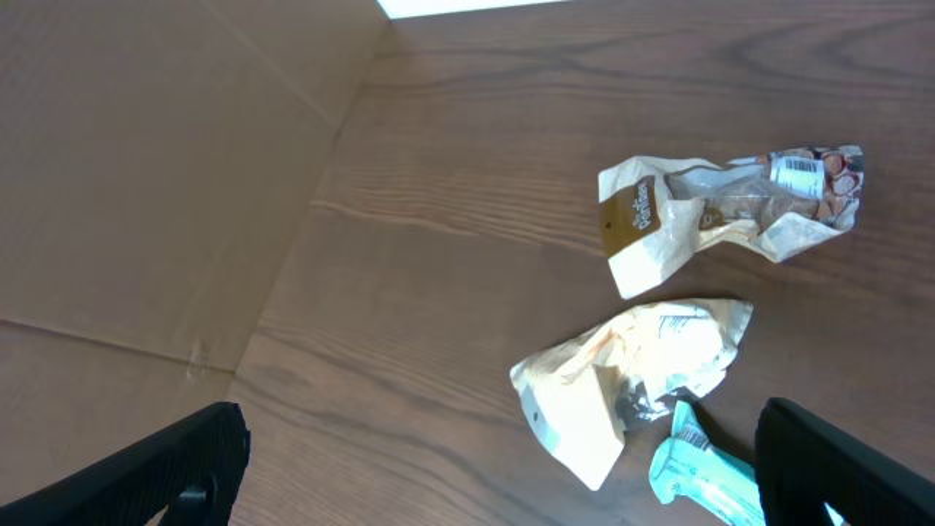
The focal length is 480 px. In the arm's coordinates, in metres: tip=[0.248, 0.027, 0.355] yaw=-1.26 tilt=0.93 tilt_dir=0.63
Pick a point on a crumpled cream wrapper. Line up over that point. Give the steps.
Crumpled cream wrapper: at (634, 371)
Where the gripper would land: (636, 460)
Offset right in the image ~ 0.010 m
Offset up in the image ~ 0.070 m
Image right, in the arm's axes = (cos(yaw), sin(yaw)) = (cos(-1.26), sin(-1.26)) = (0.306, -0.952)
Image up, in the arm's axes = (-sin(yaw), cos(yaw)) = (0.952, 0.306)
Move = offset right * image right + offset up * image up = 0.010 * (0.306, -0.952) + 0.070 * (0.952, 0.306) = (0.070, 0.012) m
New position = tip + move = (0.248, 0.027) + (0.070, 0.012) = (0.318, 0.039) m
Distance to move = sqrt(0.070**2 + 0.012**2) = 0.071 m
Already lined up (within 0.02 m)? 0.071 >= 0.02, so no
